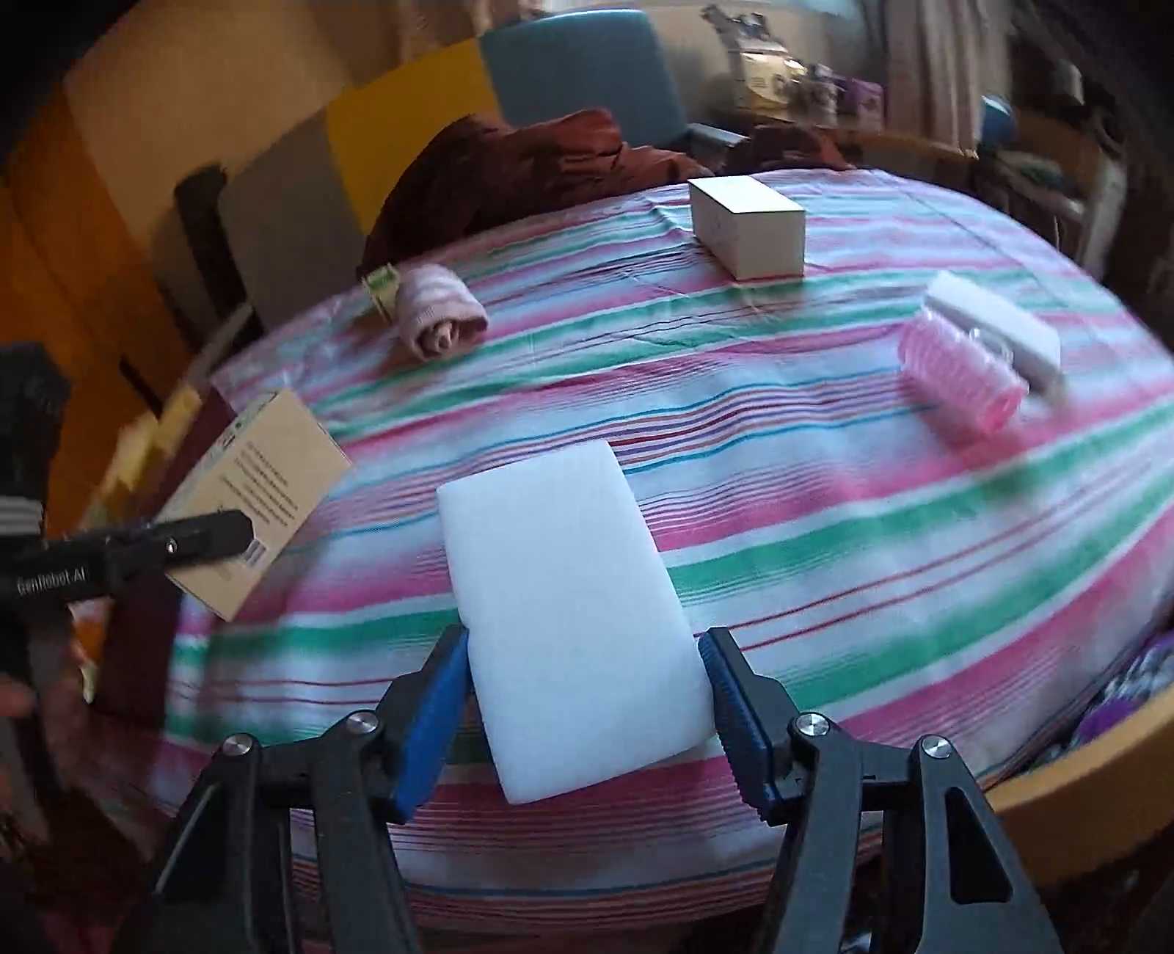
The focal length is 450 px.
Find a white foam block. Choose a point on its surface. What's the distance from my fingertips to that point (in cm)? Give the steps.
Where the fingertips would meet: pixel (589, 639), depth: about 12.9 cm
White foam block: pixel (588, 671), depth: about 10.4 cm
Forward = object depth - fingertip depth = 10.4 - 12.9 = -2.5 cm
Right of the fingertips: about 0.0 cm
Down from the fingertips: about 0.1 cm
Total distance = sqrt(forward^2 + right^2 + down^2) = sqrt((-2.5)^2 + 0.0^2 + 0.1^2) = 2.5 cm
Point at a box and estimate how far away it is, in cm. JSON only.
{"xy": [752, 227], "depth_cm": 21.9}
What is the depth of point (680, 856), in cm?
9.6
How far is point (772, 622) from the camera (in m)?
0.127
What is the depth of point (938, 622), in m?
0.110
